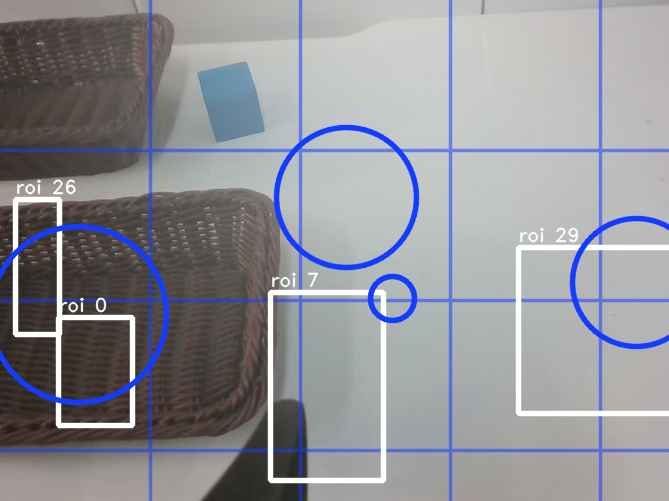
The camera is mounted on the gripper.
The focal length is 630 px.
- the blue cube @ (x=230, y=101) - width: 4.9 cm.
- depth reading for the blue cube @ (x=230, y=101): 58.9 cm.
